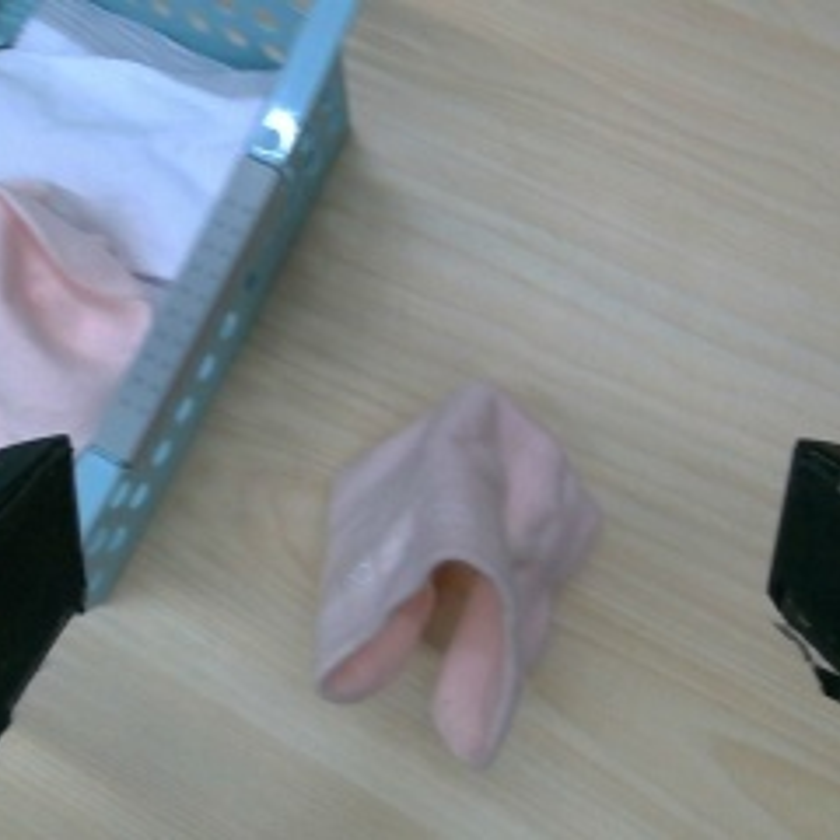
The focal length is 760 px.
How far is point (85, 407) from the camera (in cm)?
23.6
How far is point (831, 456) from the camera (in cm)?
8.3
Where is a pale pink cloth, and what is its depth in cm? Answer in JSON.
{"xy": [467, 516], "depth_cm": 21.1}
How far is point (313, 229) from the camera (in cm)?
26.6
